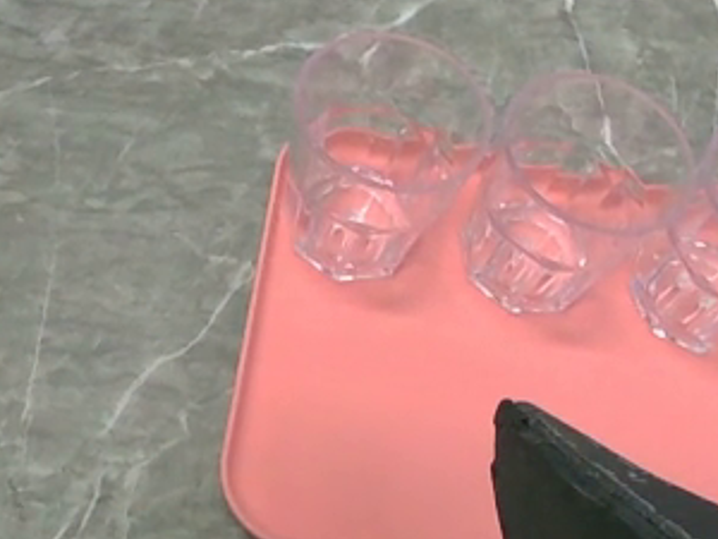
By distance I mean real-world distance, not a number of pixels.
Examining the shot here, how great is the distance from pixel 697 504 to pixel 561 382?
1.152 ft

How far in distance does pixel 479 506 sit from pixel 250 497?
0.328ft

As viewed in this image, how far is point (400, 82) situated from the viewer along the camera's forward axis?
0.525 m

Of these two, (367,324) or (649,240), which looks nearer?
(367,324)

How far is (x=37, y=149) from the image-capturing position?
456mm

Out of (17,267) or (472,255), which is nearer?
(17,267)

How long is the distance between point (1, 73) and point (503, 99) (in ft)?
0.895

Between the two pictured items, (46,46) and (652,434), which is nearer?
(652,434)

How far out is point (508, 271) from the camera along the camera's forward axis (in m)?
0.469

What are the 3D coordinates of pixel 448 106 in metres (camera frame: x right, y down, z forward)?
(0.048, -0.089, 0.523)

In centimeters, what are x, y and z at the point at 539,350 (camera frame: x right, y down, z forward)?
(8.5, 3.9, 45.5)

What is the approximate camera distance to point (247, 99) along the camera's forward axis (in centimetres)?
49.9

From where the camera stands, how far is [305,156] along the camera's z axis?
1.504ft

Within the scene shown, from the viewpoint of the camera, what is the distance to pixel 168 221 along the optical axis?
1.480 feet

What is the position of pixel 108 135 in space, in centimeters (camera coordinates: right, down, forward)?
(-12.7, -6.8, 46.9)

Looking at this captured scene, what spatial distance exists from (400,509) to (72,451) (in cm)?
14.2

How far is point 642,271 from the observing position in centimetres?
49.2

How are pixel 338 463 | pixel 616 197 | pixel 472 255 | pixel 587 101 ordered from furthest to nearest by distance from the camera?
pixel 587 101, pixel 616 197, pixel 472 255, pixel 338 463

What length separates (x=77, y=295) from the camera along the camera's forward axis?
1.380 ft

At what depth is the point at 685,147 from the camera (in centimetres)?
54.5

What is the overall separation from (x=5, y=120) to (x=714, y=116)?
39.5 cm

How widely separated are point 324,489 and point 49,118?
0.764 feet

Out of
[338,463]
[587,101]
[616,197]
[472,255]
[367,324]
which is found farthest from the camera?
[587,101]
